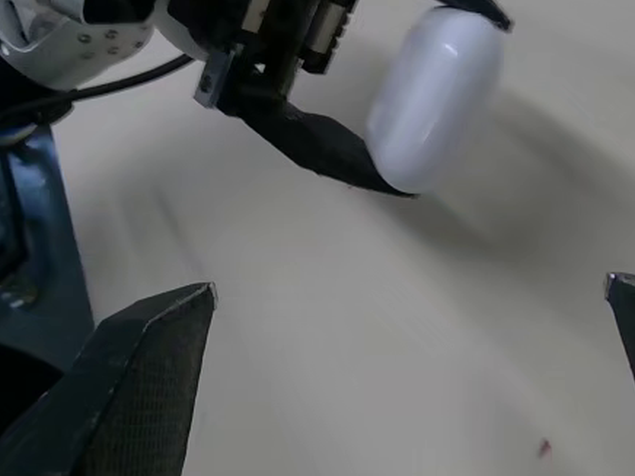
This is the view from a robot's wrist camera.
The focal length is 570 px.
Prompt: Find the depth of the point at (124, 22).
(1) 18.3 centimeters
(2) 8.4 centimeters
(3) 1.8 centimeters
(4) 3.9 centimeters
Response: (1)

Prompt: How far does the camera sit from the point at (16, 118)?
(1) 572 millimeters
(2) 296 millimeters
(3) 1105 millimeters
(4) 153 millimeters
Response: (2)

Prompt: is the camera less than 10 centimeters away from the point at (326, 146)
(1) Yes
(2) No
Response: (2)

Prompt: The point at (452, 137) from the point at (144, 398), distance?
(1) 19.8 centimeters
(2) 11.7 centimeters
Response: (2)

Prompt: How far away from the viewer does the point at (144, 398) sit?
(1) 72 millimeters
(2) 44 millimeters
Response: (1)

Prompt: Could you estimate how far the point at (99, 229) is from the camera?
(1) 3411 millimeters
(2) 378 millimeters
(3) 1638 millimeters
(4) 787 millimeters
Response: (2)

